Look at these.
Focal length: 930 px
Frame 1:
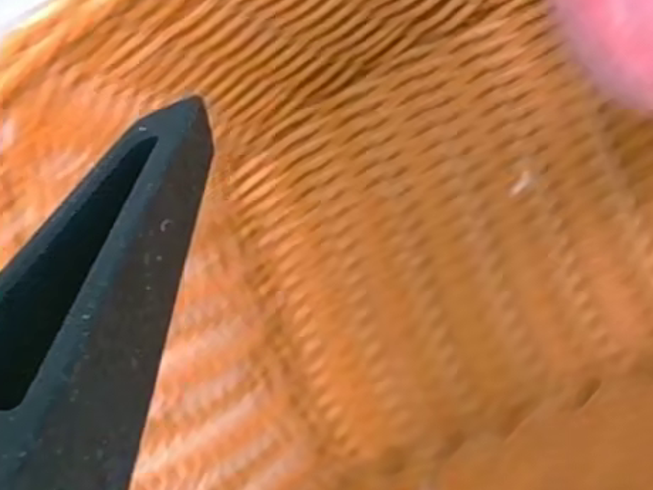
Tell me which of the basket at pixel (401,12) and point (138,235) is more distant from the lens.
the basket at pixel (401,12)
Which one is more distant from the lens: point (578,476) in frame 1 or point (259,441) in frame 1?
point (259,441) in frame 1
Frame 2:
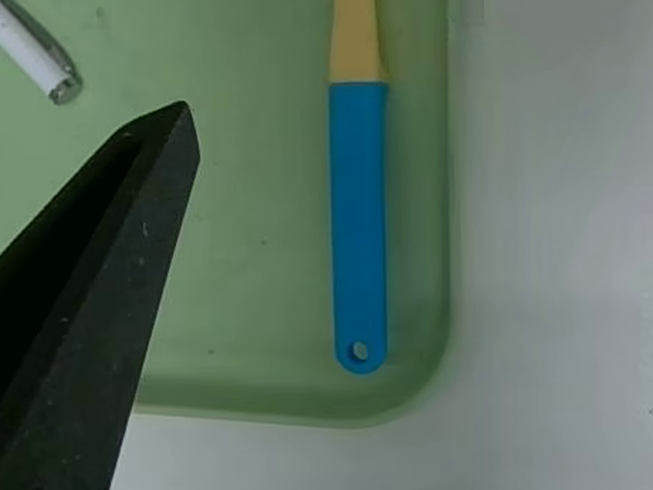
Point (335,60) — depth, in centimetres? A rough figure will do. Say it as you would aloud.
twenty-four centimetres
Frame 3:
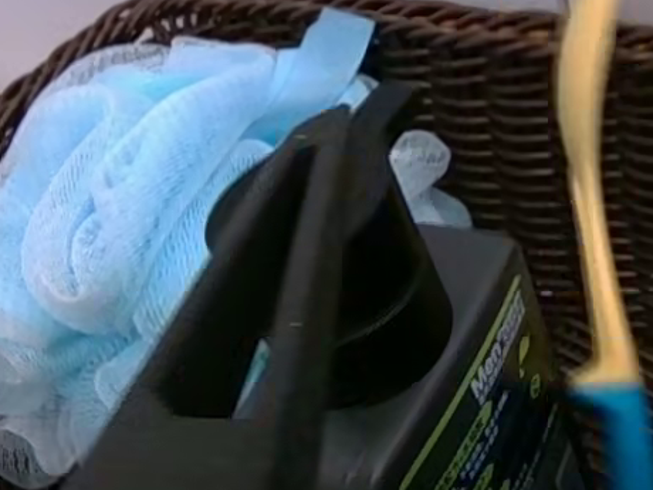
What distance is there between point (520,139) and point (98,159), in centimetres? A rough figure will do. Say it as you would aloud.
thirteen centimetres
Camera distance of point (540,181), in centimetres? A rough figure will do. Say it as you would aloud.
twenty-nine centimetres
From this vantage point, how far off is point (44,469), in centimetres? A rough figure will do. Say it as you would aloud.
twenty-seven centimetres
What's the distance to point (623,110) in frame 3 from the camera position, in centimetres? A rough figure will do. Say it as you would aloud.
twenty-six centimetres
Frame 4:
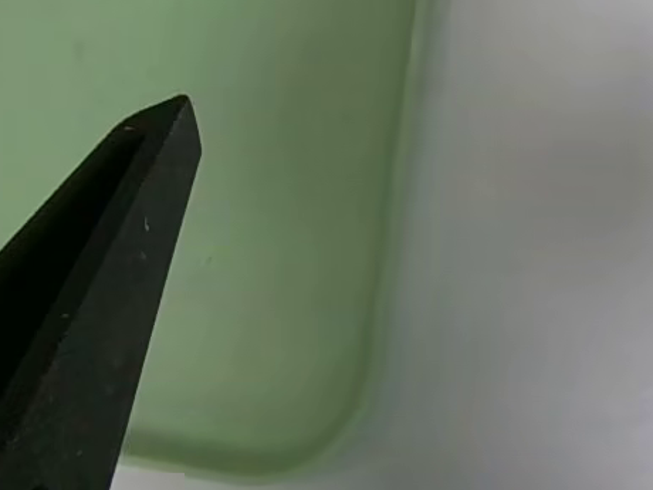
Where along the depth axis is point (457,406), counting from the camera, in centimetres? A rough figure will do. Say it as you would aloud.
twenty-five centimetres
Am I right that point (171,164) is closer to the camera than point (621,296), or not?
yes
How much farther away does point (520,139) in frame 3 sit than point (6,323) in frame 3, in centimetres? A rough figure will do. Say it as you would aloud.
five centimetres
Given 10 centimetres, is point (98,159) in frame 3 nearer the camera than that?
no
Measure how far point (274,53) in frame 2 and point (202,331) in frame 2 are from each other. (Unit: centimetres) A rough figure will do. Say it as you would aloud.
nine centimetres
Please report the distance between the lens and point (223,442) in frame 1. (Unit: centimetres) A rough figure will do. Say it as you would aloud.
thirty centimetres
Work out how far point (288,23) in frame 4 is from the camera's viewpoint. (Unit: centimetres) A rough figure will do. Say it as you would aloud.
twenty-seven centimetres
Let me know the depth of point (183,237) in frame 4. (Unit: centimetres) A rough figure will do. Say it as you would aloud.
twenty-seven centimetres
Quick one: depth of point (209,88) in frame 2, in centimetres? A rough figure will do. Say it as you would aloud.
twenty-seven centimetres
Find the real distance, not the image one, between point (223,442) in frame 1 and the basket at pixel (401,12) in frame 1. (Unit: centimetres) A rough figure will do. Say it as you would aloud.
fourteen centimetres
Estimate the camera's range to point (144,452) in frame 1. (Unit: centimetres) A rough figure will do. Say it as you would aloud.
twenty-eight centimetres
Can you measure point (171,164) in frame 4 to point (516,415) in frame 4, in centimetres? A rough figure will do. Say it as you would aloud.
fifteen centimetres
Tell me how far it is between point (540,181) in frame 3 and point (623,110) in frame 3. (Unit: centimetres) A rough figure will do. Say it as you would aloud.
four centimetres
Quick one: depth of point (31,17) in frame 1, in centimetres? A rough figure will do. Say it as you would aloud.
twenty-eight centimetres
